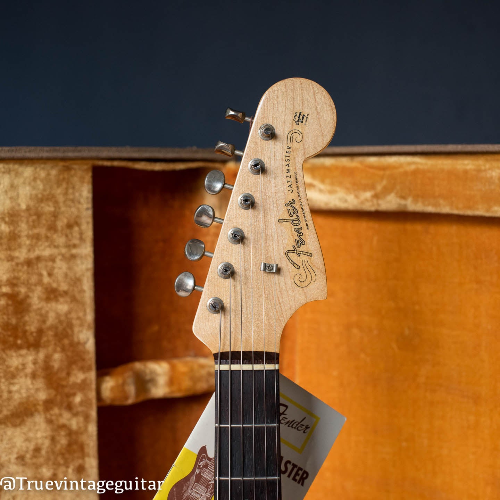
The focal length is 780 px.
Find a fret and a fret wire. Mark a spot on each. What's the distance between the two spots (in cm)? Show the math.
Fret: at (246, 425), depth ≈ 51.3 cm
Fret wire: at (249, 478), depth ≈ 50.8 cm
Offset across the image ≈ 3.4 cm
Depth offset = 51.3 − 50.8 = 0.5 cm
Distance = √(offset across the image² + depth offset²) = √(3.4² + 0.5²) = 3.4 cm
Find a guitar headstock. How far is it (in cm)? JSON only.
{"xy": [265, 224], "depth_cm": 50.8}
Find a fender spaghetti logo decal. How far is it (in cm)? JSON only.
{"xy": [296, 218], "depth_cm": 50.7}
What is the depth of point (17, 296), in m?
0.591
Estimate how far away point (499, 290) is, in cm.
57.9
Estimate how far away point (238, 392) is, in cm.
51.5
